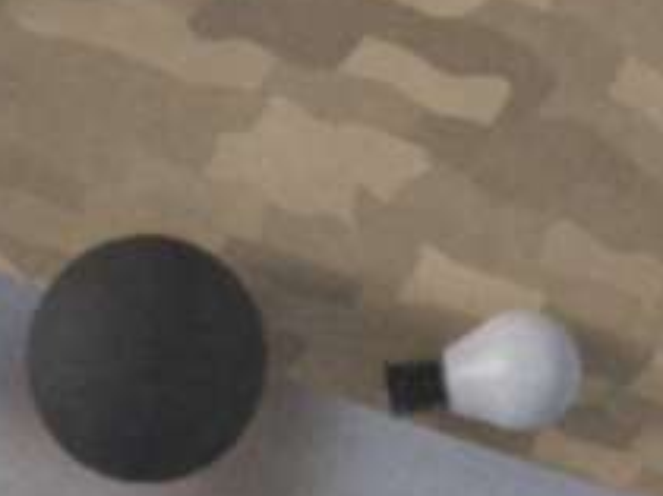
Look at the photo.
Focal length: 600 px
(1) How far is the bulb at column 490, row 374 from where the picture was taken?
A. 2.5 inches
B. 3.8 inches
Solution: B
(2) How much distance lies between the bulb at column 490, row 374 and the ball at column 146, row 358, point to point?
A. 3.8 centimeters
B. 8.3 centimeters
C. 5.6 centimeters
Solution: C
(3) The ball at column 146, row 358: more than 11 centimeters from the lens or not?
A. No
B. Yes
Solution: A
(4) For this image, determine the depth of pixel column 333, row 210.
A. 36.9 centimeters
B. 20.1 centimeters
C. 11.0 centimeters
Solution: C
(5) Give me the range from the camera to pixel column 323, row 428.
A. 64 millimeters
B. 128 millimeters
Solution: B
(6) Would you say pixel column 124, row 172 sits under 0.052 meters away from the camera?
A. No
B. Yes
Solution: A
